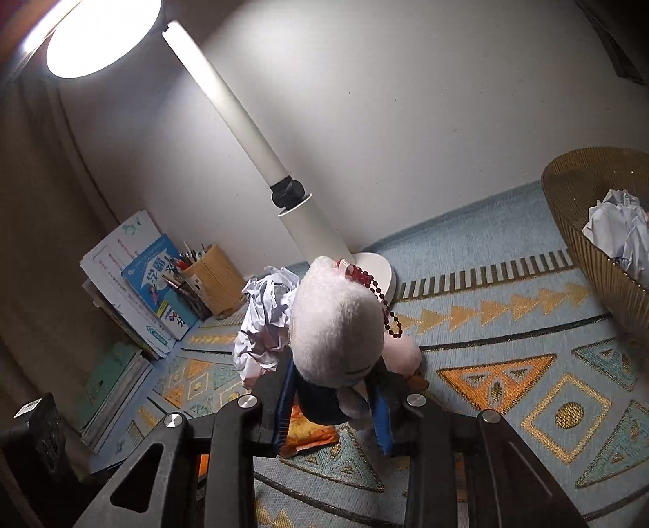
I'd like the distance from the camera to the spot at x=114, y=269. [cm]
39.8 centimeters
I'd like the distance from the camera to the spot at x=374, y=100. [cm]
23.6 centimeters
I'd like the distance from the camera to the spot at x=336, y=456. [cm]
13.8 centimeters
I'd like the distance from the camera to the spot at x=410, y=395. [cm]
7.5 centimeters
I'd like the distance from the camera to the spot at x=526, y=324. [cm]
13.0 centimeters
